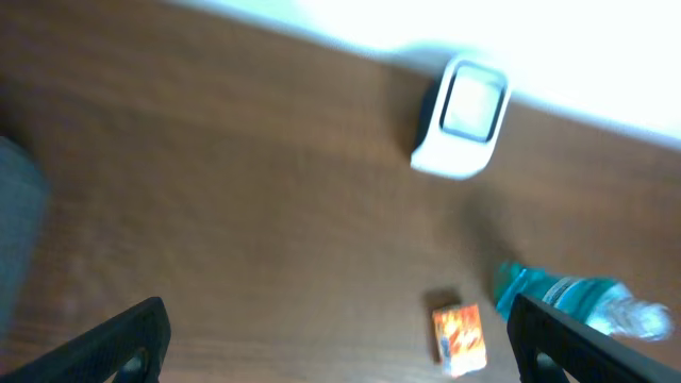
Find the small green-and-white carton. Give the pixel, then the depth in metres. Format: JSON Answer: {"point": null, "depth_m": null}
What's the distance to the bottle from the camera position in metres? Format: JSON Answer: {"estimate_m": 0.361}
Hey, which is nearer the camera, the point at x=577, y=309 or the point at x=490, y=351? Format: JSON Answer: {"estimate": "point at x=577, y=309"}
